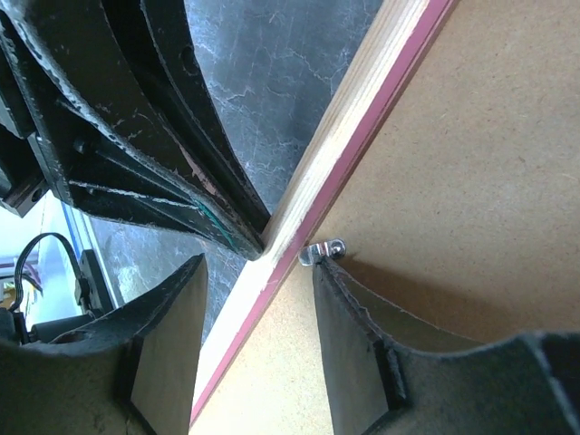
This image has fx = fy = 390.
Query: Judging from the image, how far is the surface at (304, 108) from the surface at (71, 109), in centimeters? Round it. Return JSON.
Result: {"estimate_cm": 10}
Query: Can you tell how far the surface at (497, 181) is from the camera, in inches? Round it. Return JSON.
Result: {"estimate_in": 4}
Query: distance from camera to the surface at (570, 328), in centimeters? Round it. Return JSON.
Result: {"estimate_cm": 11}
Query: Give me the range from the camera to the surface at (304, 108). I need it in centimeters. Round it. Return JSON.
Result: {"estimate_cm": 17}
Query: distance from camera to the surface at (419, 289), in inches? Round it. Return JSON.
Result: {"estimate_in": 5}
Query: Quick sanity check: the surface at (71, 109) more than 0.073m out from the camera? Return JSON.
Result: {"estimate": true}
